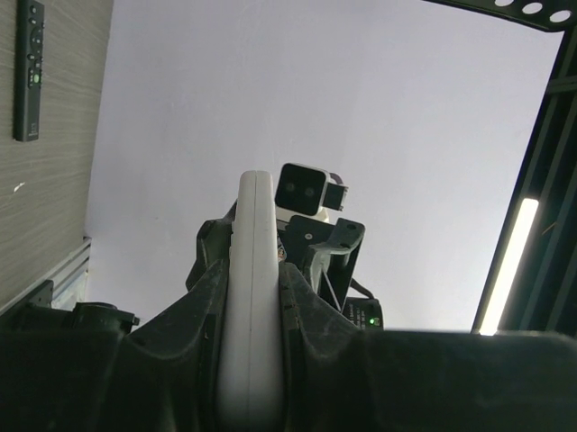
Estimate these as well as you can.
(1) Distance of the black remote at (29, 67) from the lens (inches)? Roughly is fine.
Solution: 16 inches
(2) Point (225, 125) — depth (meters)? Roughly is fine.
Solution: 0.79 meters
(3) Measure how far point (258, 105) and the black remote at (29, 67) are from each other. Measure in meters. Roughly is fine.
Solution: 0.45 meters
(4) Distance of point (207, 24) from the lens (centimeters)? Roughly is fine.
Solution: 74 centimeters
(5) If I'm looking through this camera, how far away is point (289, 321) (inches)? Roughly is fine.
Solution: 3 inches
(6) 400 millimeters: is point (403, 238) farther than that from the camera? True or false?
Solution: true
